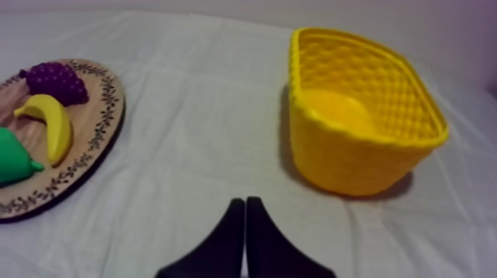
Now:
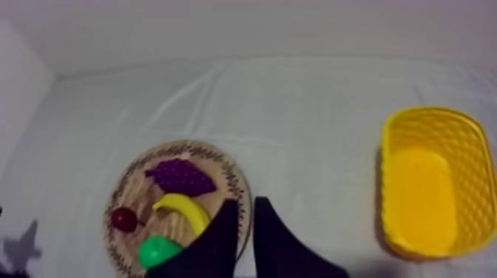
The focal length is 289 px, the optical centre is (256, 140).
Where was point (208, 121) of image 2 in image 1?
[103, 49]
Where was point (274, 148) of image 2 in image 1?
[164, 73]
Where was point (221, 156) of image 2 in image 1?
[104, 71]
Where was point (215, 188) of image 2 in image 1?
[88, 98]
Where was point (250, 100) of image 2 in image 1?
[151, 38]
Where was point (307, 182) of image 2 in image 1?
[196, 104]
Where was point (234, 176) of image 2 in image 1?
[112, 87]
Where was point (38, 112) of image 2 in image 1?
out of view
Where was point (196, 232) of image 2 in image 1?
[49, 130]
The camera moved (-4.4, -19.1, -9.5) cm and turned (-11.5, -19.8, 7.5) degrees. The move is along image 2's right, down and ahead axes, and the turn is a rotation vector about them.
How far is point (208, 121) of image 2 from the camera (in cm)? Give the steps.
Same point in image 1: (103, 49)
Lens distortion: too large to triangulate
Depth by eye ≈ 57.3 cm
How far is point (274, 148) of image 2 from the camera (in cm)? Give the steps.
Same point in image 1: (164, 73)
Lens distortion: too large to triangulate
Depth by eye ≈ 51.0 cm
